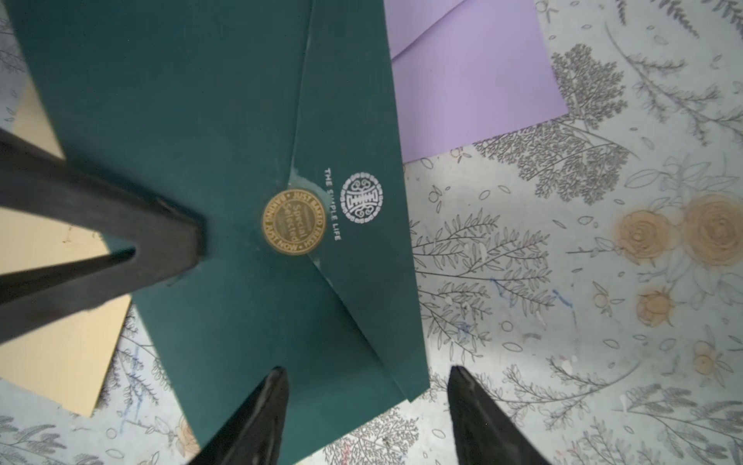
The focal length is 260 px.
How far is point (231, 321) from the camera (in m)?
0.099
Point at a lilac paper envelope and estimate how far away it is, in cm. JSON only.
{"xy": [474, 80], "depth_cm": 15.9}
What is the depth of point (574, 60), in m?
0.157
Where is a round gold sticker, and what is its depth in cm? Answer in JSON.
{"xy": [293, 221], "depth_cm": 10.2}
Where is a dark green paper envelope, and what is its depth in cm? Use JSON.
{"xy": [225, 121], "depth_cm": 8.8}
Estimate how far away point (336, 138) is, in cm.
10.3
